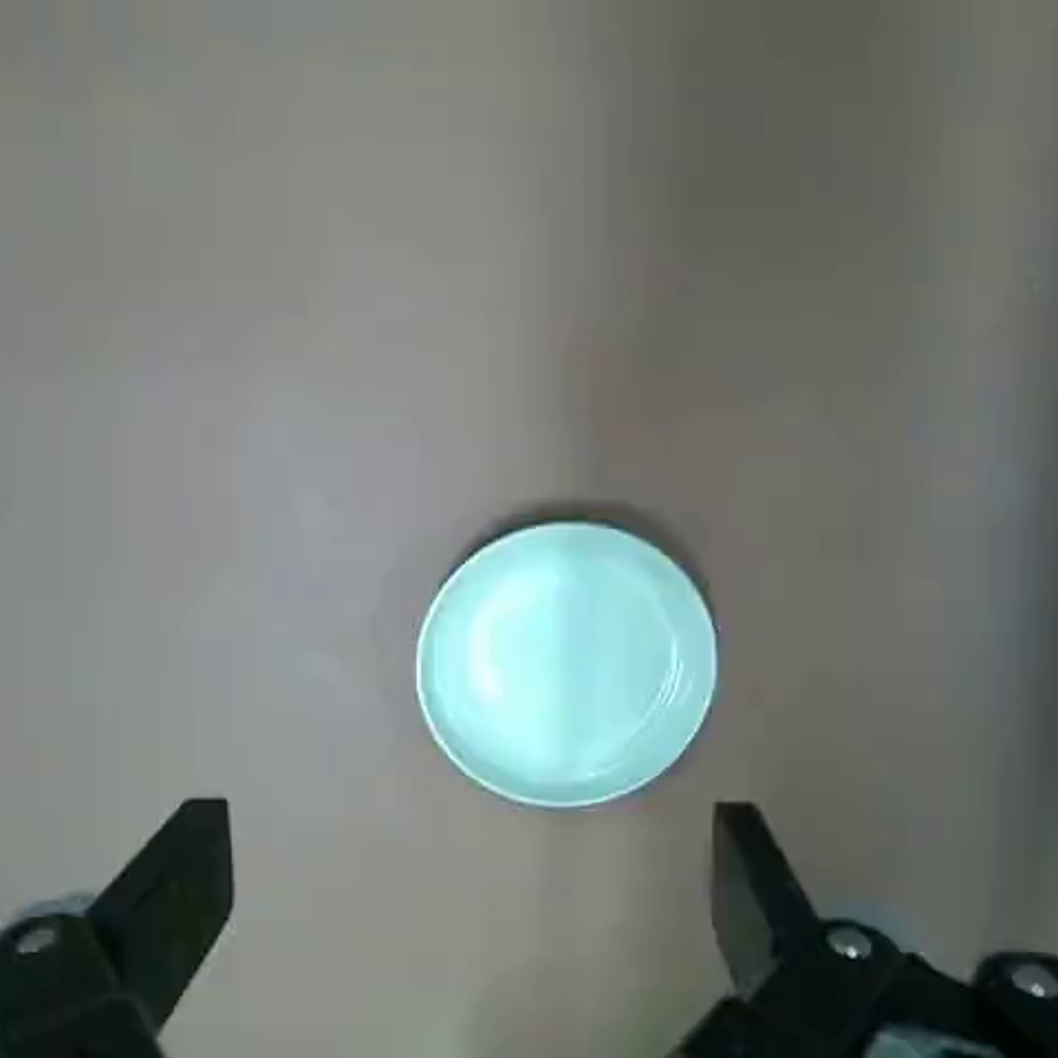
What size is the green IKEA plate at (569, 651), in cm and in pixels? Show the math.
Physical span ~ 20.0 cm
Opposite edges: (417, 664), (715, 664)
Span in the image = 715 - 417 = 298 px
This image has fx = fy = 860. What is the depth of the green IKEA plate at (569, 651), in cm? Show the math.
Depth = focal length * physical span / span in the image = 860 * 20.0 / 298 = 57.7 cm
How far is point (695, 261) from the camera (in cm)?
53.8
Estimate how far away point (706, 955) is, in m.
0.642
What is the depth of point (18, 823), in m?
0.605
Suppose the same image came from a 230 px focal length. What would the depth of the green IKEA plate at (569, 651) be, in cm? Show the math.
Depth = focal length * physical span / span in the image = 230 * 20.0 / 298 = 15.4 cm
